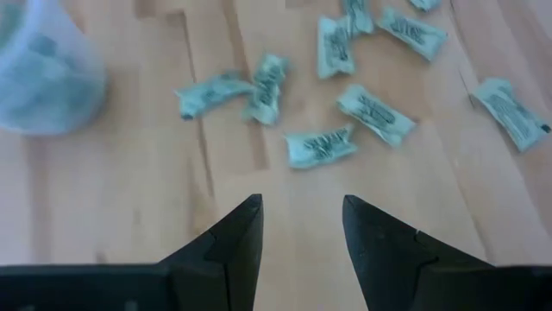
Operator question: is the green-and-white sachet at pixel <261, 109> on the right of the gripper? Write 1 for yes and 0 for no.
0
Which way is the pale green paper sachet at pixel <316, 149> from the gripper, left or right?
right
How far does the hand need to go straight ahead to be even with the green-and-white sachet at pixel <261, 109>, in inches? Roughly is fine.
5
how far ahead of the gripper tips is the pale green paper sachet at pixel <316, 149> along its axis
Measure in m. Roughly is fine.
0.09
